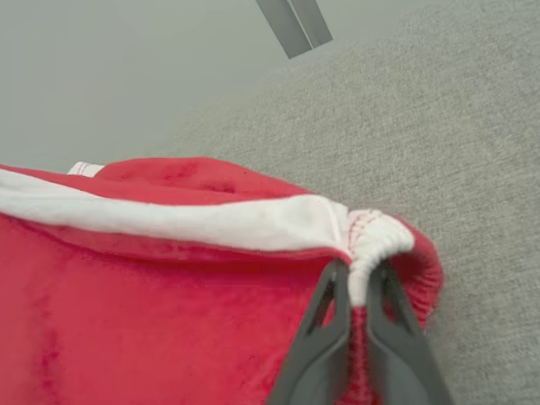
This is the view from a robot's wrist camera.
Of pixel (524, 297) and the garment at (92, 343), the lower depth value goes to pixel (524, 297).
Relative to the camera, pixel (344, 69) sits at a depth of 264 millimeters.
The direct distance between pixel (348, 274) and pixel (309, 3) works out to 586 millimeters.
